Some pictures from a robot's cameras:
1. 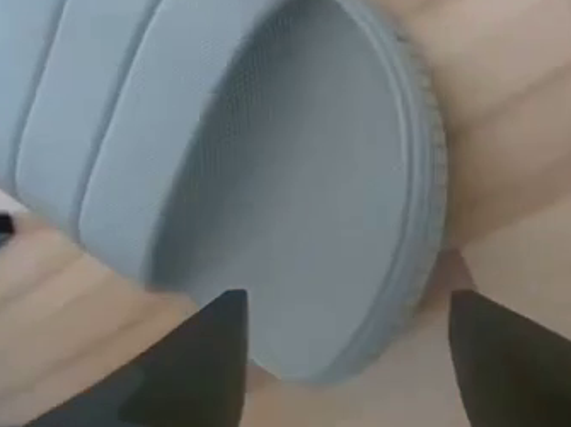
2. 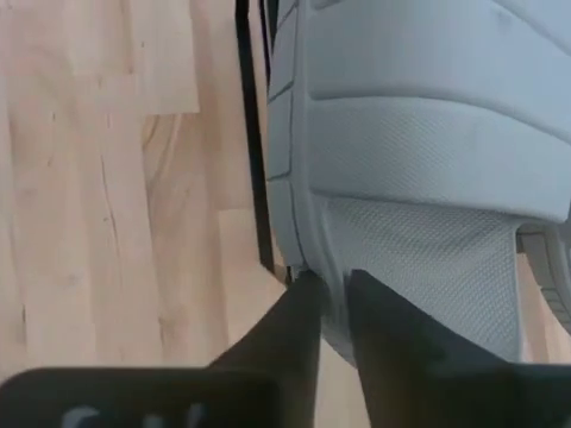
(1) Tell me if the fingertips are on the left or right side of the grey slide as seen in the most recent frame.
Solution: left
